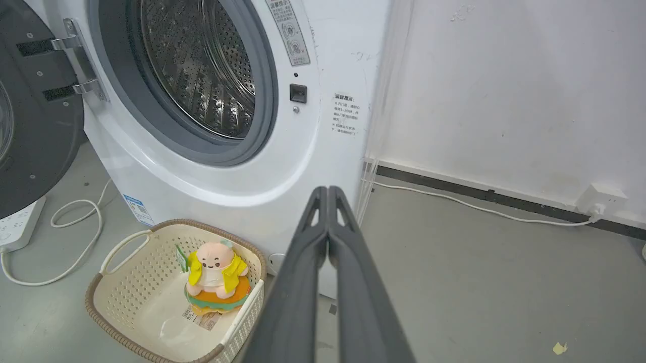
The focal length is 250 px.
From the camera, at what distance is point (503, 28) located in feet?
1.925

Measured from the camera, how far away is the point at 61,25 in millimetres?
387

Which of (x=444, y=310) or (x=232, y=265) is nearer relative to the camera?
(x=232, y=265)

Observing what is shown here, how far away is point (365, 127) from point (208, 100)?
428 millimetres

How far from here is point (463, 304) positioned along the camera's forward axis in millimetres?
593

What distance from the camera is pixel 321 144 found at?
0.324 m

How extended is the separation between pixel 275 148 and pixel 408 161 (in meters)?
0.628

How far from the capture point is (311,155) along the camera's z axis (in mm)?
341

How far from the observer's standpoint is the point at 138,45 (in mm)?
446

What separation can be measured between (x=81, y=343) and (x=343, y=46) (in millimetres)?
768

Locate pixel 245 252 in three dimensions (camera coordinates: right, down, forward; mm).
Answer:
(-165, 160, 537)

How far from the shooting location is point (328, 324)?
1.776 ft

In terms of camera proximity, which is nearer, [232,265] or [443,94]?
[232,265]

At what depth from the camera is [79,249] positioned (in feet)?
2.210

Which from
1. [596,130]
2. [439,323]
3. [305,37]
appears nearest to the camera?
[305,37]

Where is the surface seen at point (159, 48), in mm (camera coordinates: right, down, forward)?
(-318, -258, 479)

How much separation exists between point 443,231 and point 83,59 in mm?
940
